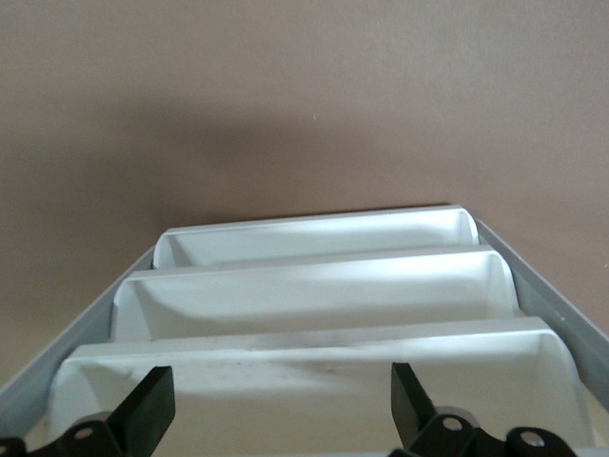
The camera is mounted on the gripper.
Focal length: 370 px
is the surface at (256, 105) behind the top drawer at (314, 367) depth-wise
Yes

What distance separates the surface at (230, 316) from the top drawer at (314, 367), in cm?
9.2 centimeters

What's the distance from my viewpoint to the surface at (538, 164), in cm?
29.2 centimeters

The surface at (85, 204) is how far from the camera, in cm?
32.3 centimeters

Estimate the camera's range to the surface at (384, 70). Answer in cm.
27.0 centimeters

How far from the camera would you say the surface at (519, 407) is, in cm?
18.5 centimeters

